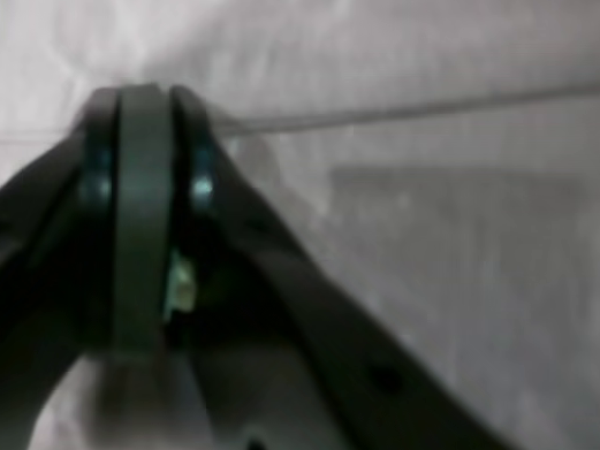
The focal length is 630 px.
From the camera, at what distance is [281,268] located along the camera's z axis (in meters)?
0.08

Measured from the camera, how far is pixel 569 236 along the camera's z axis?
0.487ft

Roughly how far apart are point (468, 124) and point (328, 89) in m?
0.03

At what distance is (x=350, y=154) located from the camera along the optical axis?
13.7cm

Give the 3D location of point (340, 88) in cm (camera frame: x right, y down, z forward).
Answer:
(0.8, -2.9, 13.6)

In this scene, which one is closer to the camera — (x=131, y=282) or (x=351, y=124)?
(x=131, y=282)

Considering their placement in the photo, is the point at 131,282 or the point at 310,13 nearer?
the point at 131,282

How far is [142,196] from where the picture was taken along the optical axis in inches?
3.45

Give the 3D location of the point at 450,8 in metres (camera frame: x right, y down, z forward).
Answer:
(0.031, -0.046, 0.139)

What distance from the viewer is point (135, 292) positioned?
92mm

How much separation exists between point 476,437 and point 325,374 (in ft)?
0.05

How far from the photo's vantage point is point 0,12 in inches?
4.89

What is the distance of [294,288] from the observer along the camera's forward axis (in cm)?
7.7

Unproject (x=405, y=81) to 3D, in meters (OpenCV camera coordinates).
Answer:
(0.021, -0.031, 0.139)

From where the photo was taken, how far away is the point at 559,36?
0.14m

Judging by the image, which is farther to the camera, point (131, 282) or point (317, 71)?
point (317, 71)

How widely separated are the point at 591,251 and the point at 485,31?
5.1 centimetres

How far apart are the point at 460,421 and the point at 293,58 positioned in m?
0.09

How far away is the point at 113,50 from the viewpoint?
5.06 inches

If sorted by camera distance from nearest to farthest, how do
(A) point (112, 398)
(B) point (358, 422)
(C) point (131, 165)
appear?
(B) point (358, 422), (C) point (131, 165), (A) point (112, 398)

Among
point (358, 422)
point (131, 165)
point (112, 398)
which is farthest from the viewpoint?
point (112, 398)

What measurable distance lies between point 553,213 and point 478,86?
31 mm

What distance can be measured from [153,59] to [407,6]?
5.5cm
